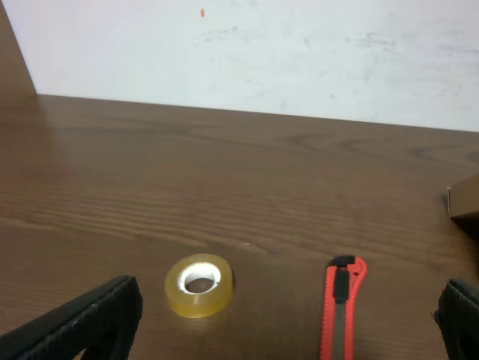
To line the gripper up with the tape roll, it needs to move 7.7 centimetres to the left.
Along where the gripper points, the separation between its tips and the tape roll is 15.6 centimetres.
